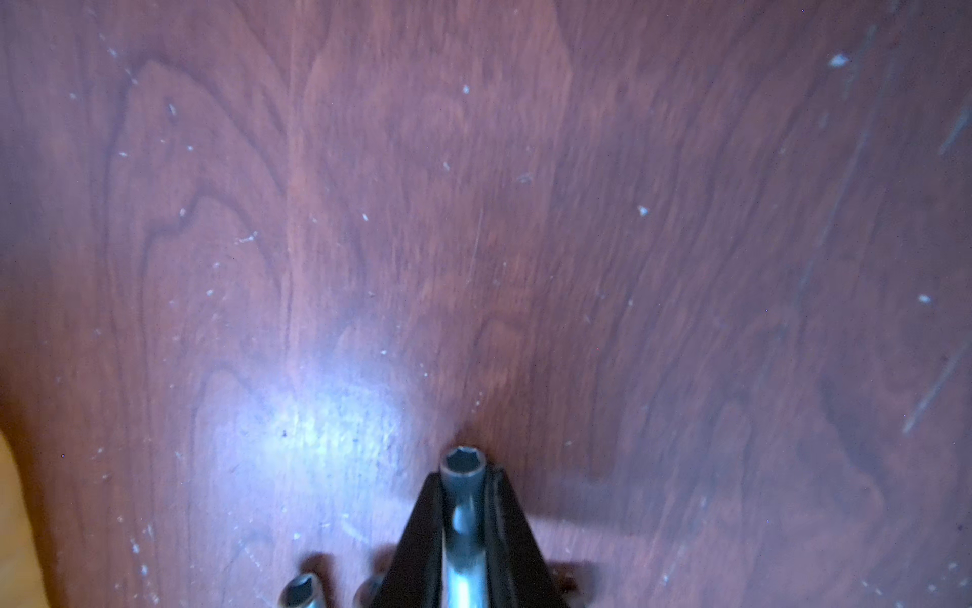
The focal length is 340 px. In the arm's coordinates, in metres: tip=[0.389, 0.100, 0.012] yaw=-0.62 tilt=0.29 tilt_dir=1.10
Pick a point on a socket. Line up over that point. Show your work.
Socket: at (462, 506)
Spot straight below the gripper: (474, 494)
Offset right in the picture ≈ -0.002 m
Offset up in the picture ≈ 0.005 m, ignoring height (the point only appears below the landing spot because of the viewpoint)
Picture right, in the arm's axes = (cos(yaw), sin(yaw)) = (cos(-0.62), sin(-0.62)) = (0.814, -0.581)
Picture up, in the arm's axes = (-sin(yaw), cos(yaw)) = (0.581, 0.814)
Move = offset right · picture right + offset up · picture up = -0.002 · (0.814, -0.581) + 0.005 · (0.581, 0.814) = (0.001, 0.005) m
Goal = tip + move = (0.389, 0.100) + (0.001, 0.005) = (0.390, 0.105) m
Length of the move = √(0.001² + 0.005²) = 0.005 m
Lined up already (within 0.02 m)? 0.005 < 0.02, so yes
